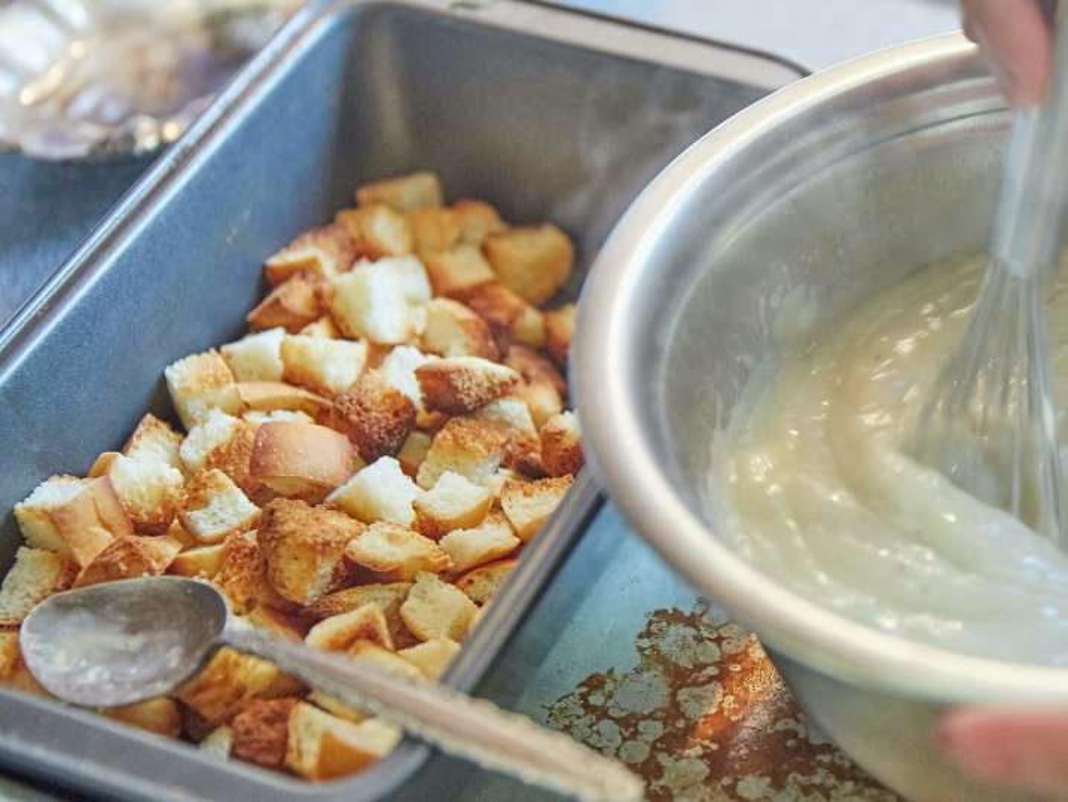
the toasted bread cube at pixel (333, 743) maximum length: 1 inch
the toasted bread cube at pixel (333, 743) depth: 19 inches
